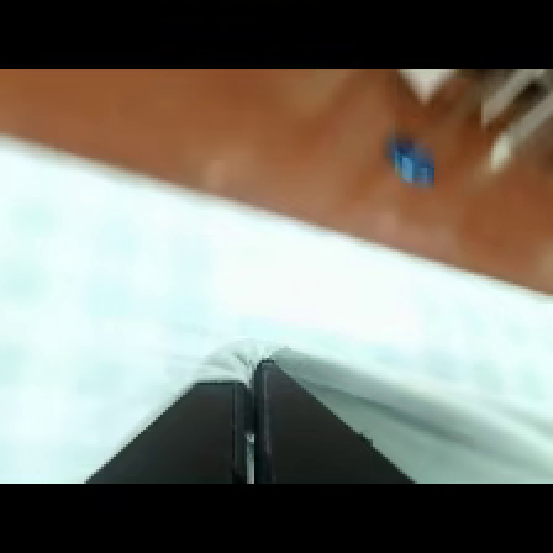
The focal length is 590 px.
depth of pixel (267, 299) 0.613 m
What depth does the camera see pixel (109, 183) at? 0.598 m
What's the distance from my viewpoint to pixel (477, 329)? 0.749 m
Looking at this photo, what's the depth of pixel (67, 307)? 0.504 m
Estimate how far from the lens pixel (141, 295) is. 0.546 m
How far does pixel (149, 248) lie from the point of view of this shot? 0.579 m
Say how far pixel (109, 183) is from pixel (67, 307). 0.154 m
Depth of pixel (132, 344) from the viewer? 0.514 m
